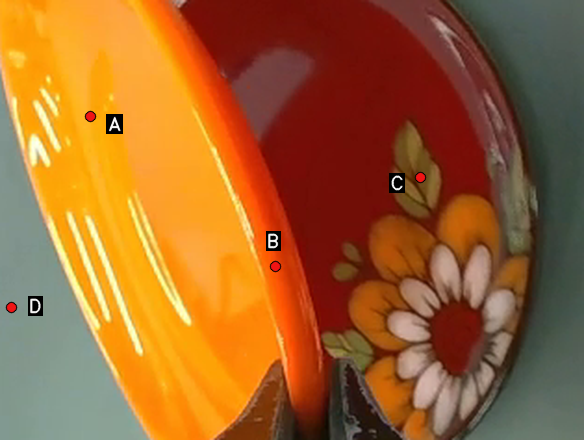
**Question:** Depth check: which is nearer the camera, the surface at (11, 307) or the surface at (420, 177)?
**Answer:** surface at (420, 177)

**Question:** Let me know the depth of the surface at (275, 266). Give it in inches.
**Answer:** 4.2

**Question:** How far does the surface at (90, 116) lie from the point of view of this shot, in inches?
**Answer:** 7.9

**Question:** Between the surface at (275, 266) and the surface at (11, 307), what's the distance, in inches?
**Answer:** 11.5

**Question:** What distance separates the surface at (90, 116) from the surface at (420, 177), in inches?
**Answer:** 3.5

